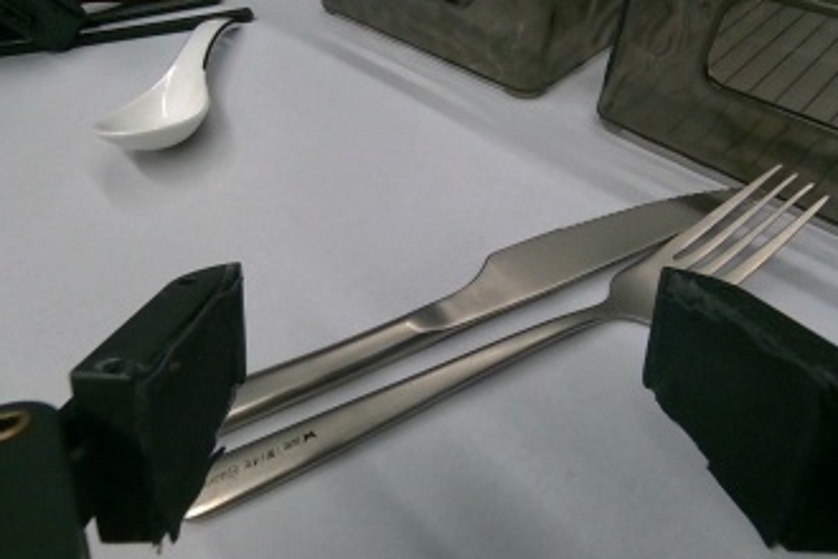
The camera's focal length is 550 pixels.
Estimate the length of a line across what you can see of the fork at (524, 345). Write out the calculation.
Actual size ≈ 20.1 cm
Opposite edges: (195, 518), (794, 205)
Apparent size = sqrt((794 - 195)^2 + (518 - 205)^2) = 676 px
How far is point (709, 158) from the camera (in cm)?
19.6
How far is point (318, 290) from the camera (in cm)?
17.7
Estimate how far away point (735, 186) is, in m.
0.193
